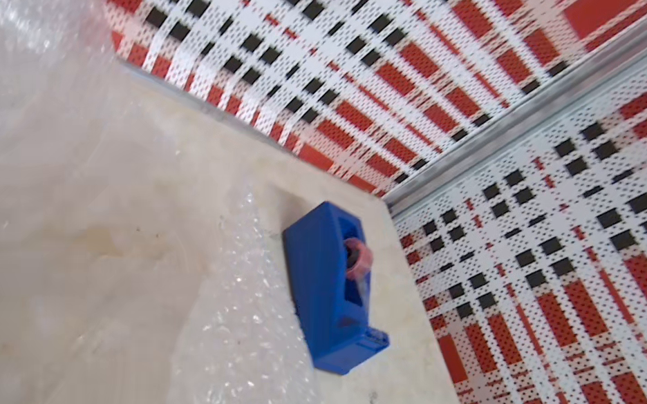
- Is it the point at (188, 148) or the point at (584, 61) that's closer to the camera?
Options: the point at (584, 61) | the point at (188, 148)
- the point at (188, 148)
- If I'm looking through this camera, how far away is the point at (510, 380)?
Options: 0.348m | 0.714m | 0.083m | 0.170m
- 0.714m
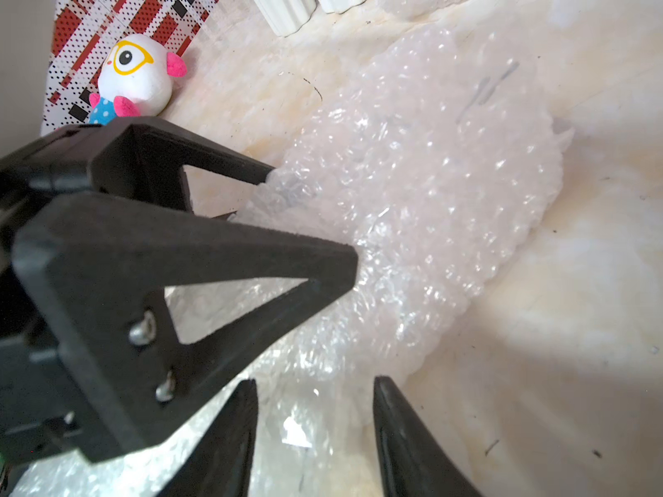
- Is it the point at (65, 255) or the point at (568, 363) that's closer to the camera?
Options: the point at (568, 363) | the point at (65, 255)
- the point at (65, 255)
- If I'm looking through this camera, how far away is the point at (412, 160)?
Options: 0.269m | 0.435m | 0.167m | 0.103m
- 0.103m
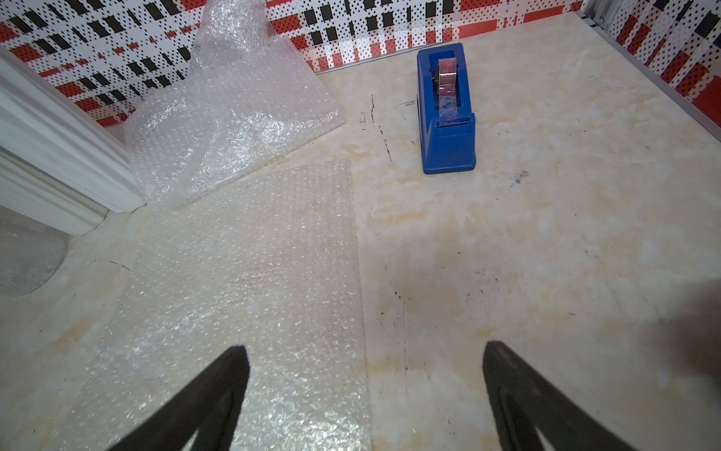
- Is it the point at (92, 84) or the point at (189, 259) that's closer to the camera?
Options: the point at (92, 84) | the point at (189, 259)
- the point at (189, 259)
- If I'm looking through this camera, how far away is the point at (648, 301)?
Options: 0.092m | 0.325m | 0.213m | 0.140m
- 0.213m
